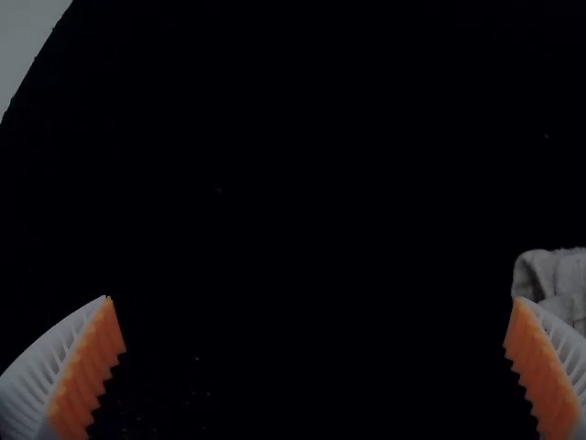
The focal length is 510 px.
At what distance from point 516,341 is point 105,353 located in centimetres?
10.4

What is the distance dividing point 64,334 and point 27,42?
1.010ft

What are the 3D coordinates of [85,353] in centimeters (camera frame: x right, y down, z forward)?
(-5.0, 2.7, 9.5)

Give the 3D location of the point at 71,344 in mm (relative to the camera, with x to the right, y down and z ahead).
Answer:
(-53, 25, 94)

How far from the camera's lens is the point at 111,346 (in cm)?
11.0

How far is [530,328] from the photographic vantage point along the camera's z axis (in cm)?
11.2

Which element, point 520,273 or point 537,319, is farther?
point 520,273

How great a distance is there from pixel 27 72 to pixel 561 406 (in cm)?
34.2

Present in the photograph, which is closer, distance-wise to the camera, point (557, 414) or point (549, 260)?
point (557, 414)

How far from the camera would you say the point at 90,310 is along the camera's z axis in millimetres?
105

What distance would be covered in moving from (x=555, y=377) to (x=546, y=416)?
0.011 m

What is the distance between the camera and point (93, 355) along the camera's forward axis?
0.327 feet

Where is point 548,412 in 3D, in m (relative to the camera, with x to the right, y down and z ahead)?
(0.052, 0.042, 0.097)

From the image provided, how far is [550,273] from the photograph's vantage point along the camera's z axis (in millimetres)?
169

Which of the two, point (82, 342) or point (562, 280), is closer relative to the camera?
point (82, 342)

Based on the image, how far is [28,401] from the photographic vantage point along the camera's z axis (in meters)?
0.076

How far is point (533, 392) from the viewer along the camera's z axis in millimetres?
107

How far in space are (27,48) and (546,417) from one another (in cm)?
37.6

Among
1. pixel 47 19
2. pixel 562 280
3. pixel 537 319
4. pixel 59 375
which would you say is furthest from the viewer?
pixel 47 19

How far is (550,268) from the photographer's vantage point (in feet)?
0.557

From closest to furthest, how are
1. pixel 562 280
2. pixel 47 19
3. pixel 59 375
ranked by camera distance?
pixel 59 375 → pixel 562 280 → pixel 47 19

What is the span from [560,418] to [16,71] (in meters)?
0.356

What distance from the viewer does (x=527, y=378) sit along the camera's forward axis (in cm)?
11.1
